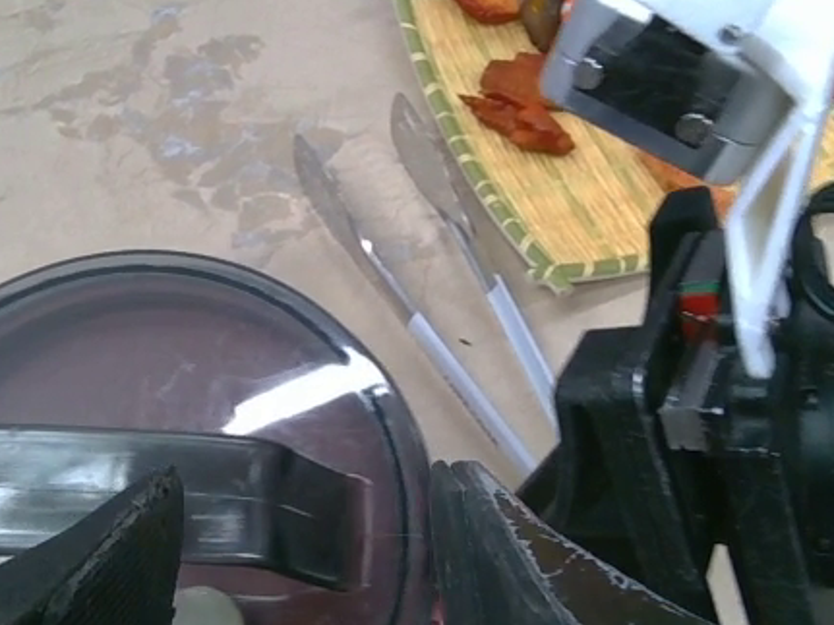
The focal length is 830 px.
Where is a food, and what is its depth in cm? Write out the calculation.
Location: (515, 119)
Endpoints: (484, 95), (569, 152)
Span in the image = √((569 − 484)² + (152 − 95)²) = 102 px
Physical span ≈ 5.4 cm
Distance from the camera = focal length × physical span / span in the image = 830 × 5.4 / 102 = 43.9 cm
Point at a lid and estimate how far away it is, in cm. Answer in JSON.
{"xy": [146, 341], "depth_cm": 20.0}
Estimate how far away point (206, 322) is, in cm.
20.0
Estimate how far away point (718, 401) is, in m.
0.140
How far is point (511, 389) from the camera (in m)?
0.394
